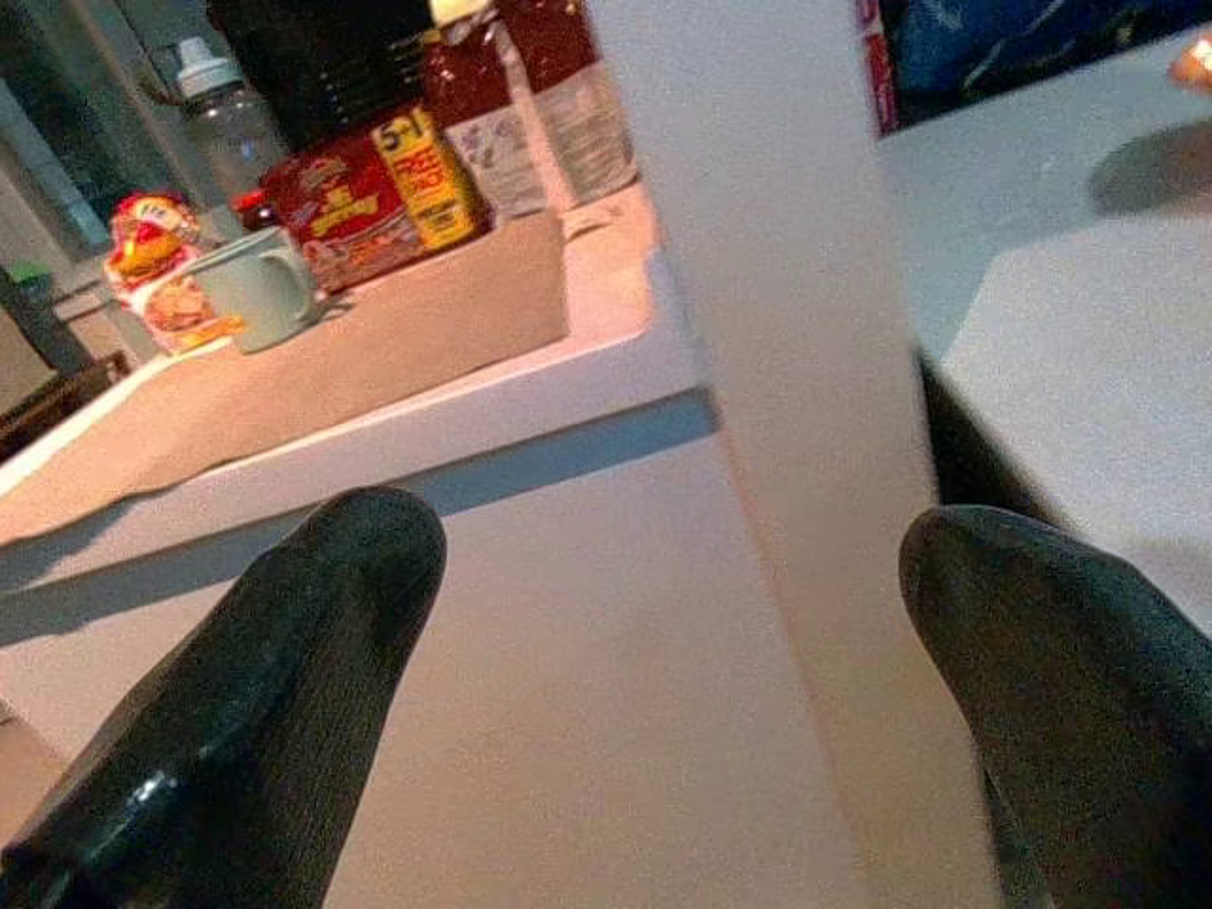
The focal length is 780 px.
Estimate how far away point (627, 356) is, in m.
0.36
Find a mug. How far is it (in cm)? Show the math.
Location: (254, 279)
Edges: (216, 312), (306, 267)
Size in pixels = sqrt((306 - 216)**2 + (312 - 267)**2) = 101 px
Physical size ~ 7.9 cm
Distance from the camera = focal length * physical size / size in pixels = 780 * 7.9 / 101 = 61.0 cm
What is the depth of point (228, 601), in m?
0.07
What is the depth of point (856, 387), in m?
0.36
